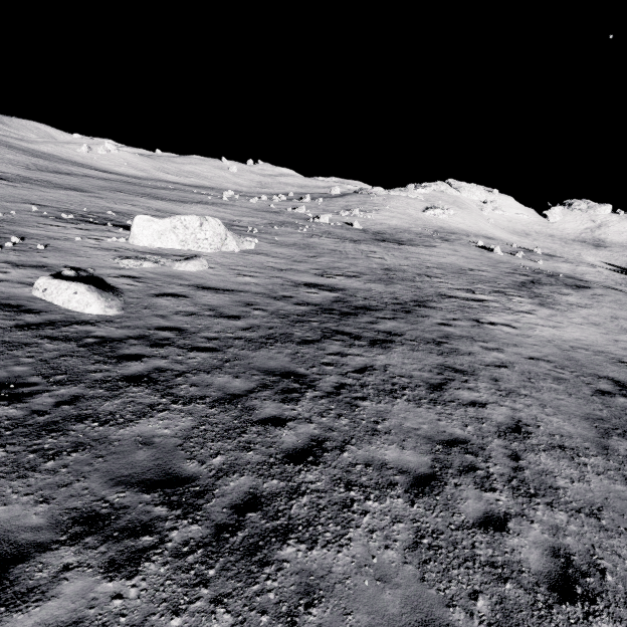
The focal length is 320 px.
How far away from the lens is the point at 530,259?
2194 inches

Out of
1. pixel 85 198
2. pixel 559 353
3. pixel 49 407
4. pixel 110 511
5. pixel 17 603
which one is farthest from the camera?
pixel 85 198

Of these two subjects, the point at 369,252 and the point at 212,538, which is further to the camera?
the point at 369,252

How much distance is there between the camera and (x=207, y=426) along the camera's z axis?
6.12 metres

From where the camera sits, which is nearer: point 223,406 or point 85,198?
point 223,406

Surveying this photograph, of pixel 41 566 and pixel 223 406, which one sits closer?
pixel 41 566

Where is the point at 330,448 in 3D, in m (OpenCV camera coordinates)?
(0.32, 2.57, 6.14)

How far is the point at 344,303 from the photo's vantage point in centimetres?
1594

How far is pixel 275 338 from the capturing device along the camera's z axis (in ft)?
34.7

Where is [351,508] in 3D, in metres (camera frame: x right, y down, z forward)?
(0.58, 3.00, 4.96)

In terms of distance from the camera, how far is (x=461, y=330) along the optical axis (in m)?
15.3

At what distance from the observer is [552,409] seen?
9485mm

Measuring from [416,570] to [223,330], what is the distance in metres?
8.05

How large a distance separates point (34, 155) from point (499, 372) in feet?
274

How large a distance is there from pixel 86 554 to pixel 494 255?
58.5 metres

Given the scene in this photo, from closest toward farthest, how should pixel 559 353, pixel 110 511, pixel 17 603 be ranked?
pixel 17 603 → pixel 110 511 → pixel 559 353

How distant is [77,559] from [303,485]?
2.96 metres

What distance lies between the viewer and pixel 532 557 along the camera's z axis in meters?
4.78

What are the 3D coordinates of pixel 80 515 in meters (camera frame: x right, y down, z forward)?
(-2.97, 2.59, 4.13)

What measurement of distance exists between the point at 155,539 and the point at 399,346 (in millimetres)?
9586

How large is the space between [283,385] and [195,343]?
312 cm

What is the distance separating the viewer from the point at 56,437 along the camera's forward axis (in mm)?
5257

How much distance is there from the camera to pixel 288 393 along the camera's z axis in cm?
767
